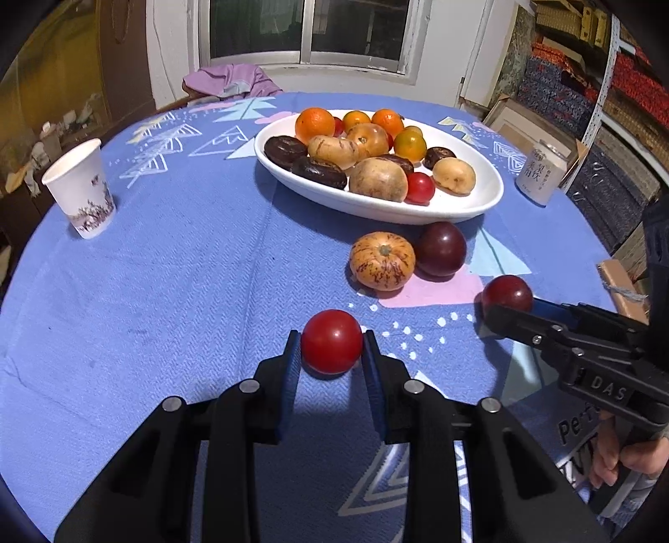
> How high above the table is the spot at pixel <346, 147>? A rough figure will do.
4 cm
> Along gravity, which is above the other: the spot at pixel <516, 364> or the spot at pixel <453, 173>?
the spot at pixel <453, 173>
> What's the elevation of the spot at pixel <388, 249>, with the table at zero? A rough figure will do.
3 cm
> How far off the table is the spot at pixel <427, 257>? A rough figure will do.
2 cm
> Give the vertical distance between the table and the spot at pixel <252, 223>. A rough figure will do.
0 cm
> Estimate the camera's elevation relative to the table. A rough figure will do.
14 cm
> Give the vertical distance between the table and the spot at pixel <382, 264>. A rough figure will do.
3 cm
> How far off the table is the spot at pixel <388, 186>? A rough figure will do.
4 cm
